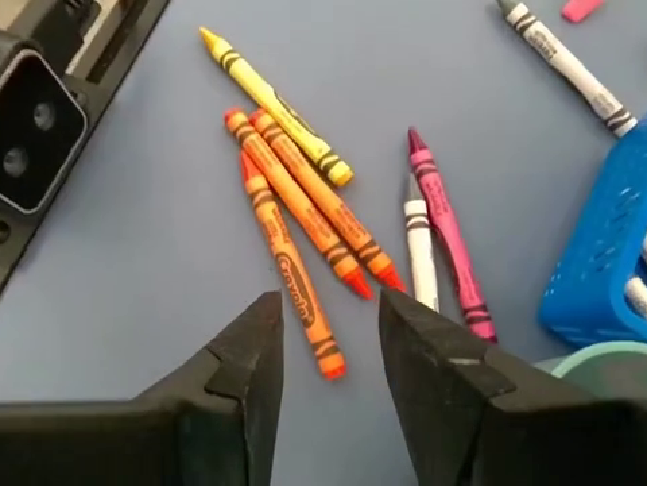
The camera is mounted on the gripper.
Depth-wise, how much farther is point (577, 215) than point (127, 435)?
Approx. 16.1 cm
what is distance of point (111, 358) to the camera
Approx. 15.3 cm
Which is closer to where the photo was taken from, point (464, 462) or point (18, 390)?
Point (464, 462)
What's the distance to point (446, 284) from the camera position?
Approx. 17.8 cm
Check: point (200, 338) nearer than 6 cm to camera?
Nope
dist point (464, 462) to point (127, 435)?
Approx. 5.3 cm
